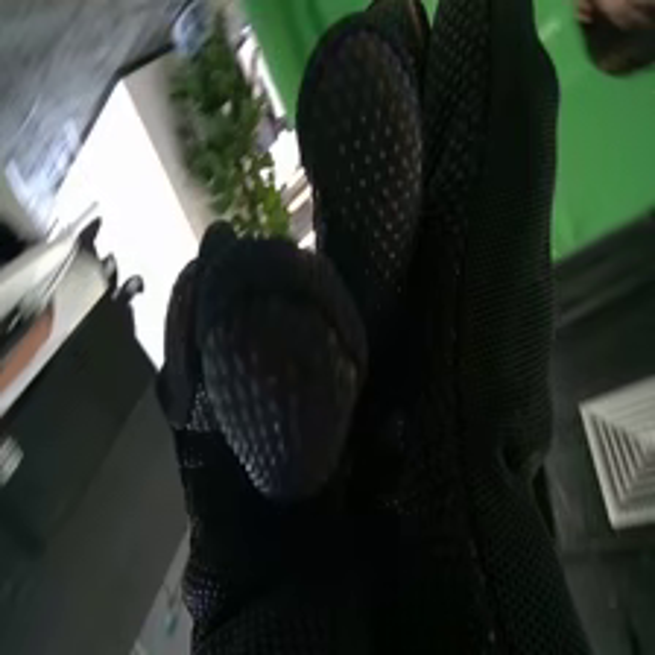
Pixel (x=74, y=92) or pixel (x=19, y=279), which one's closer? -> pixel (x=19, y=279)
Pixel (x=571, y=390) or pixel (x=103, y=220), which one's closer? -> pixel (x=571, y=390)
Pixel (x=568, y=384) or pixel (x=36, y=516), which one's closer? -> pixel (x=36, y=516)
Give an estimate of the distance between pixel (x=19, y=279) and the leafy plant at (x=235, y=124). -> 7.9 feet
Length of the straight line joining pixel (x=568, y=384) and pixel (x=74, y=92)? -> 12.9 feet
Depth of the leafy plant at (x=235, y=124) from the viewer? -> 9.3 feet
